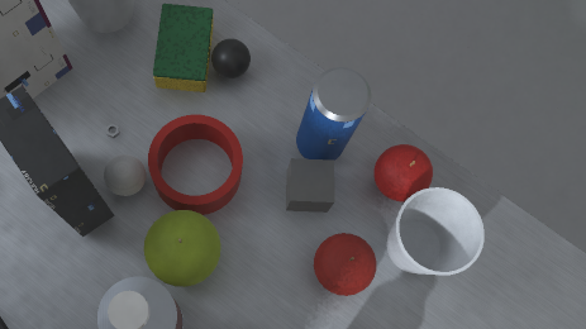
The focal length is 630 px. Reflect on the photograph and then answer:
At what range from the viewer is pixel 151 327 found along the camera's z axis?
485 mm

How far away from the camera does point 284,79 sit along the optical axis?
28.18 inches

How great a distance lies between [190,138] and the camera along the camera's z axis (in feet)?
2.23

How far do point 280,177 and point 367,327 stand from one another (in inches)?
7.05

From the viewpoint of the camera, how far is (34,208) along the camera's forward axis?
2.104 ft

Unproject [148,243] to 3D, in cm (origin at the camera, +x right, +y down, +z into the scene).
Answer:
(-13.6, 7.5, 58.9)

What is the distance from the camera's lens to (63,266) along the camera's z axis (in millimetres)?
627

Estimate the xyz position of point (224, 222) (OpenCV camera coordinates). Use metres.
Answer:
(-0.072, 0.061, 0.660)

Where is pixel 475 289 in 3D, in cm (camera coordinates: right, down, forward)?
(18.9, 13.0, 66.9)

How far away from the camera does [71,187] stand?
1.666ft

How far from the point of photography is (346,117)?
0.56 m

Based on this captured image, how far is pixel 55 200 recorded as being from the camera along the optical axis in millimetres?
507

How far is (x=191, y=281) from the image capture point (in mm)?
592
